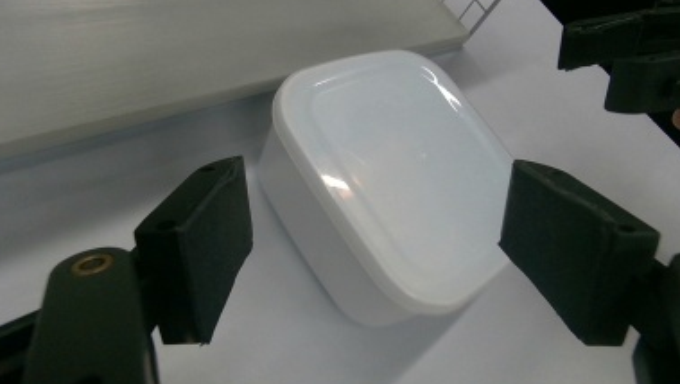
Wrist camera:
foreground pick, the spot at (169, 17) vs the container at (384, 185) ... container at (384, 185)
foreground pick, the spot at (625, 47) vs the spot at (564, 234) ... spot at (564, 234)
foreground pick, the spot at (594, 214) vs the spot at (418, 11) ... spot at (594, 214)
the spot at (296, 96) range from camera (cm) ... 17.3
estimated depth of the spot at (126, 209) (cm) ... 18.5
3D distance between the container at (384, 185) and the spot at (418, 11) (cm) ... 24.6
